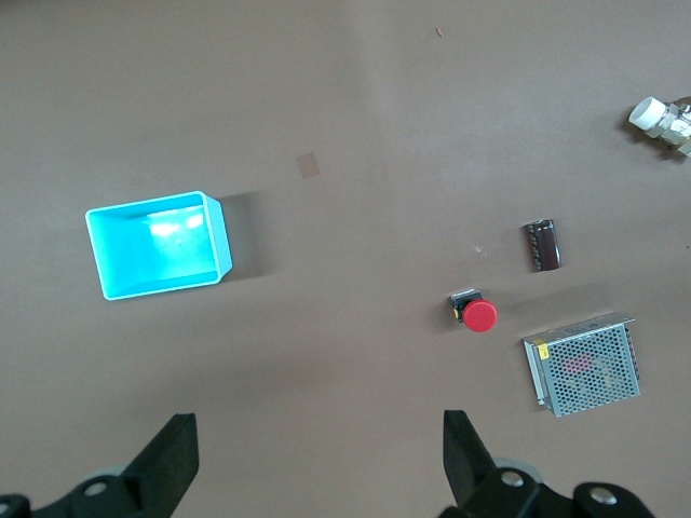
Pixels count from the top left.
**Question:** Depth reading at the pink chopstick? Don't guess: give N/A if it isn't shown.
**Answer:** N/A

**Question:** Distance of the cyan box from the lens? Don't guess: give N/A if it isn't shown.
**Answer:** 21.9 inches or so.

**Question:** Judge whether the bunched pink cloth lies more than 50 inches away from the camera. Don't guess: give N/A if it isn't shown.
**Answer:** N/A

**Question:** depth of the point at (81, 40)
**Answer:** 20.9 inches from the camera.

